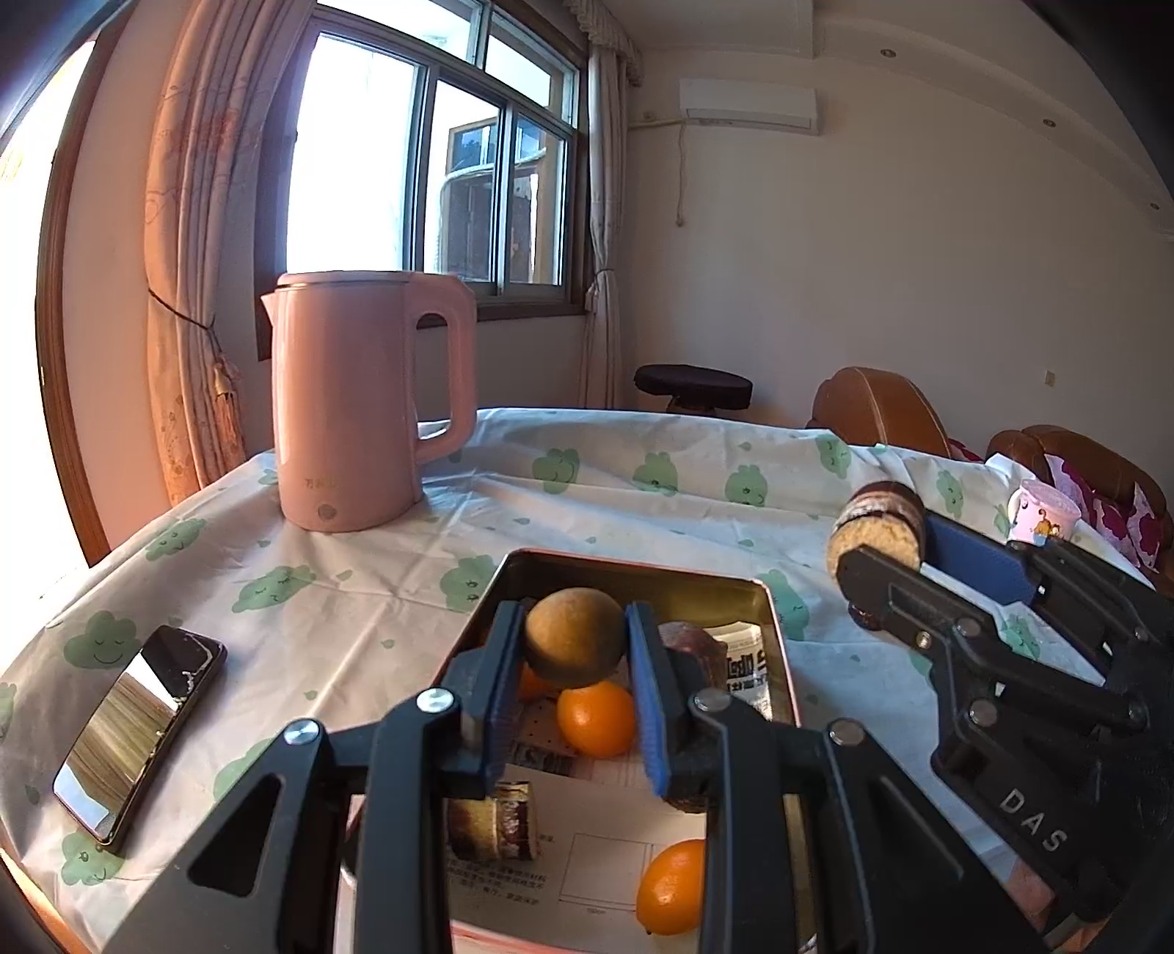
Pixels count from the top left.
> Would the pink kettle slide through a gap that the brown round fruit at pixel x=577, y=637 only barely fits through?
No.
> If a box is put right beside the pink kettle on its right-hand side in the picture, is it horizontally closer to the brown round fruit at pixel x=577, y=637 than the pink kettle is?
Yes.
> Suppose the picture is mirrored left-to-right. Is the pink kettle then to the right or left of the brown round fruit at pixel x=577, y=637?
Right.
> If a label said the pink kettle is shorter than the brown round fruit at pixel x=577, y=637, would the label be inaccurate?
Yes.
